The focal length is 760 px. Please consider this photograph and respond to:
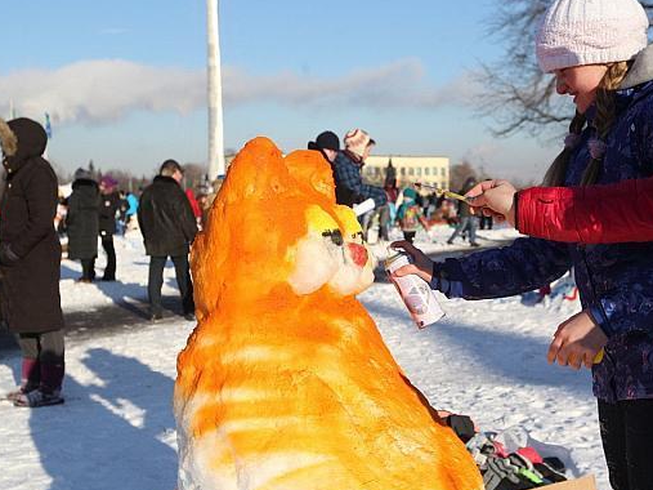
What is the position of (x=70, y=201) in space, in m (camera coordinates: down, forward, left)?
(-0.66, 11.93, 3.93)

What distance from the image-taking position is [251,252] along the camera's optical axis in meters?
2.01

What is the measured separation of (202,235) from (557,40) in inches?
44.7

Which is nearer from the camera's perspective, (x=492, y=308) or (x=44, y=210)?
(x=44, y=210)

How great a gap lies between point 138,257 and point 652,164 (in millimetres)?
16759

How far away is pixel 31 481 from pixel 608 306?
12.0 feet

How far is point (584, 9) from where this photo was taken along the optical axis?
209cm

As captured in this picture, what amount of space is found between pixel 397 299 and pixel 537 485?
25.1ft

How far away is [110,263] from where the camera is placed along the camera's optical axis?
1344 cm

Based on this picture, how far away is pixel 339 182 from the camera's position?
6316 mm

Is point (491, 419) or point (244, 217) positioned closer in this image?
point (244, 217)

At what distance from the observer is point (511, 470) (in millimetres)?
3360

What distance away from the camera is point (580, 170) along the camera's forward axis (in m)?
2.18

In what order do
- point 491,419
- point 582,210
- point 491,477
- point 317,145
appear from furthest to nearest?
point 317,145 > point 491,419 > point 491,477 > point 582,210

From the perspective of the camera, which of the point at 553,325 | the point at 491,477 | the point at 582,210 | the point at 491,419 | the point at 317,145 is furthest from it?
the point at 553,325

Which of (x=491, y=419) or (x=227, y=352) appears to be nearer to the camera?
(x=227, y=352)

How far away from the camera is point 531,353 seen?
7.24m

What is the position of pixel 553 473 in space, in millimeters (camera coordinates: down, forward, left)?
(1093, 3604, -1083)

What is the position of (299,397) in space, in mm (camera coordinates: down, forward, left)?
(376, 1888, 66)

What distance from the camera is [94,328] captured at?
9.38 m

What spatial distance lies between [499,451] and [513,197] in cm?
201

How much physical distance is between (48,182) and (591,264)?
14.2 feet

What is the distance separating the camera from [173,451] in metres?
4.80
